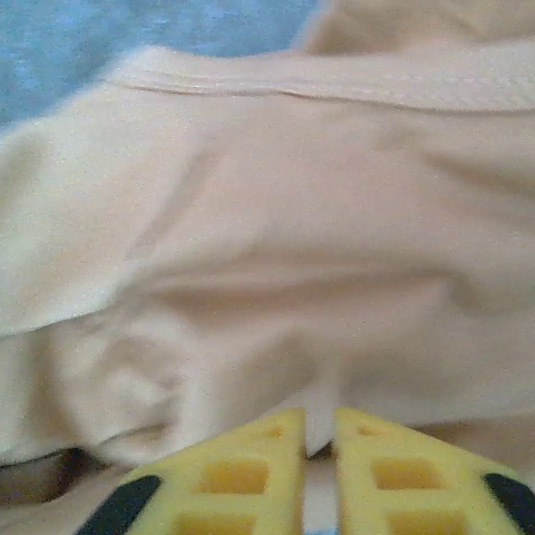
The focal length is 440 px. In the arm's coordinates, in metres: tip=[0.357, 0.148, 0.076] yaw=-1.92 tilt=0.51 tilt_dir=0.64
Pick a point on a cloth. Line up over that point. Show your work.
Cloth: at (399, 217)
Going straight down, the gripper lands at: (384, 352)
Error right in the image ≈ 0.002 m
Error up in the image ≈ 0.041 m
Image right, in the arm's axes = (cos(yaw), sin(yaw)) = (cos(-1.92), sin(-1.92)) = (-0.342, -0.940)
Image up, in the arm's axes = (-sin(yaw), cos(yaw)) = (0.940, -0.342)
Move = error right · image right + error up · image up = 0.002 · (-0.342, -0.940) + 0.041 · (0.940, -0.342) = (0.038, -0.016) m
New position = tip + move = (0.357, 0.148) + (0.038, -0.016) = (0.395, 0.132) m
Distance to move = √(0.038² + (-0.016)²) = 0.041 m
Lined up already (within 0.02 m)? 0.041 ≥ 0.02, so no
